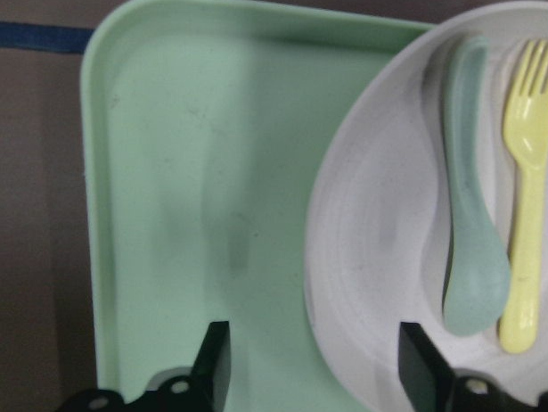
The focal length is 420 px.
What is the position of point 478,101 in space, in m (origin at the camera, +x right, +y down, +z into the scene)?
(0.089, -0.046, 0.180)

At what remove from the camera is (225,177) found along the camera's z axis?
0.165m

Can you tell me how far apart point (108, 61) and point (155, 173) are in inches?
1.64

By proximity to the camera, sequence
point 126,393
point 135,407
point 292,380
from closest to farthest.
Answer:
point 135,407 < point 126,393 < point 292,380

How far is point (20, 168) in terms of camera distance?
0.148 m

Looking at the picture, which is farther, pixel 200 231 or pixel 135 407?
pixel 200 231

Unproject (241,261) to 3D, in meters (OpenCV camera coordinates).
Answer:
(-0.013, 0.023, 0.174)

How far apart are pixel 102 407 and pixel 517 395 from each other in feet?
0.746

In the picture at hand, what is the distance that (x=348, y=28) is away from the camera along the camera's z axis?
16.2 centimetres

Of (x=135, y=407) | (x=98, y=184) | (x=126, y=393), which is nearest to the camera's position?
(x=135, y=407)

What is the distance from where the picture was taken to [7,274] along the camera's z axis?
153mm

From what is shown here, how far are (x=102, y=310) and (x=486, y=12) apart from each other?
185 mm

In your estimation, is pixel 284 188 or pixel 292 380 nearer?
pixel 284 188

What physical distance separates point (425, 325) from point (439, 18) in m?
0.147

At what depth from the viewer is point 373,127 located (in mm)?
176

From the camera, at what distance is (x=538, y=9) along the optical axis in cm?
16.2

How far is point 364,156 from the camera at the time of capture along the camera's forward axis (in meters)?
0.179

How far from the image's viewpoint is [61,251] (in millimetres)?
157

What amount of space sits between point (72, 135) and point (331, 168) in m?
0.097

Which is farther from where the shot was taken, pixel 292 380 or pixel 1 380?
pixel 292 380

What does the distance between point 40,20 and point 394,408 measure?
8.99 inches

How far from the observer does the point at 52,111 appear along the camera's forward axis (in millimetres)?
148

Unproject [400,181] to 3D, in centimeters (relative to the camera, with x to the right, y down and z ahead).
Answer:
(5.7, -1.1, 18.8)
